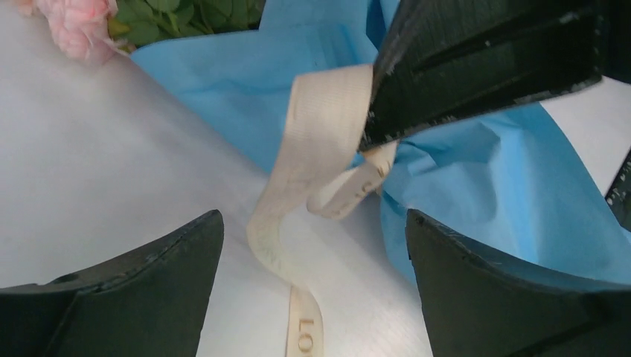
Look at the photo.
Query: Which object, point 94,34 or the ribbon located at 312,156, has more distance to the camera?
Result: Point 94,34.
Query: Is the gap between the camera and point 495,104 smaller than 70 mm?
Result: No.
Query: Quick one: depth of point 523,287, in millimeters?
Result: 64 mm.
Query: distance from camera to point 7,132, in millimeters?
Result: 226 mm.
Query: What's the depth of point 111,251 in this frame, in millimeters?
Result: 215 mm.
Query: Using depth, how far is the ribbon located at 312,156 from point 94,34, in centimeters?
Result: 18.6 cm.
